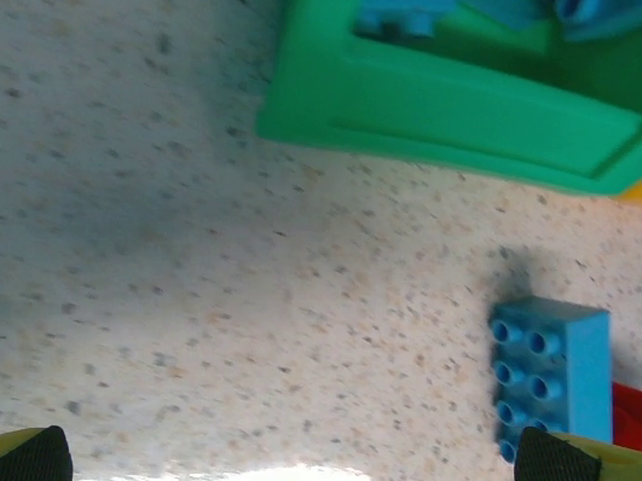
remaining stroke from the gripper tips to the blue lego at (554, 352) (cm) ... 6
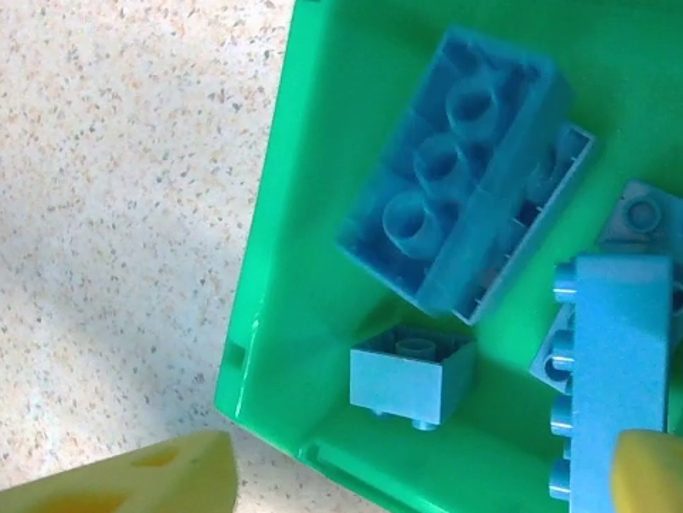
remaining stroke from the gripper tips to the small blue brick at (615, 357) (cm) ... 3
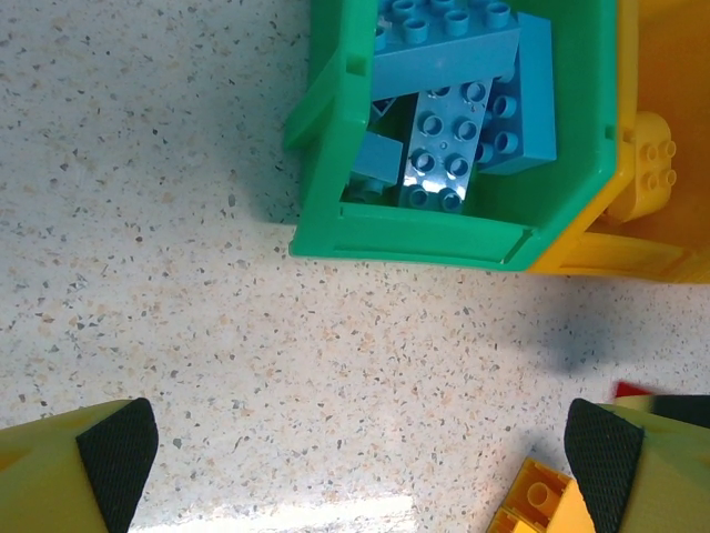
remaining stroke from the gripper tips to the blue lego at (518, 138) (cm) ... 12
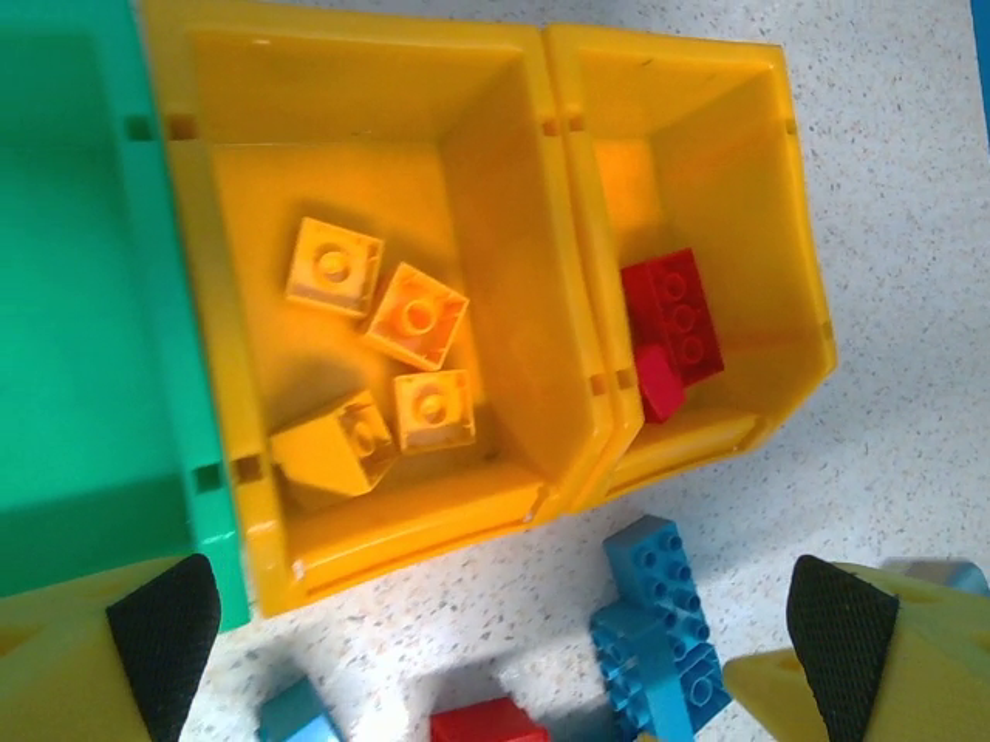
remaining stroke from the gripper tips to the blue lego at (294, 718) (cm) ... 6
